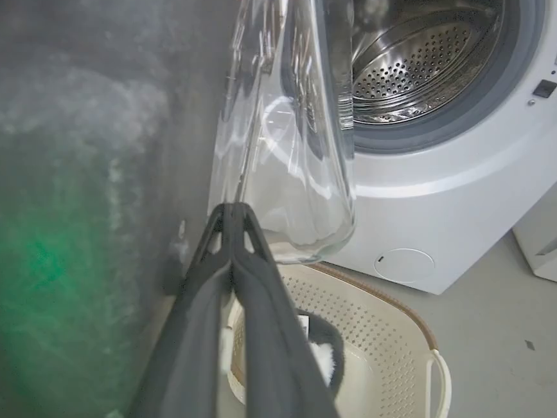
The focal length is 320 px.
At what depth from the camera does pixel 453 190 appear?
0.55m

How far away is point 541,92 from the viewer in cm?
45.0

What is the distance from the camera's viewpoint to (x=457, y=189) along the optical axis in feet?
1.81

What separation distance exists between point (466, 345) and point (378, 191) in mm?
392

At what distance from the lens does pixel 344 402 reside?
0.54 metres

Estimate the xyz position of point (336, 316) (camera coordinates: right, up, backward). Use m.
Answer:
(0.104, -0.198, -0.604)

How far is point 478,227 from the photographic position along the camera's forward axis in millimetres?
595

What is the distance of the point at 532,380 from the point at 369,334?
377 mm

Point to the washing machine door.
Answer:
(25, 163)

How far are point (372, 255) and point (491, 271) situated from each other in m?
0.41

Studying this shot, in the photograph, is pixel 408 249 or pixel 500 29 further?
pixel 408 249

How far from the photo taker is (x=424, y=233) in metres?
0.63

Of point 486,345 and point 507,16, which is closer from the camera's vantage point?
point 507,16

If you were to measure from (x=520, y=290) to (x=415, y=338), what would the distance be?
0.50 m

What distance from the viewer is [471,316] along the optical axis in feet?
2.48

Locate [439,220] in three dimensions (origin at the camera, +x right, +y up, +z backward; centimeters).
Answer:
(28.7, -2.1, -60.1)

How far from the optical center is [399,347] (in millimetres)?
552

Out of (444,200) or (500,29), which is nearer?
(500,29)
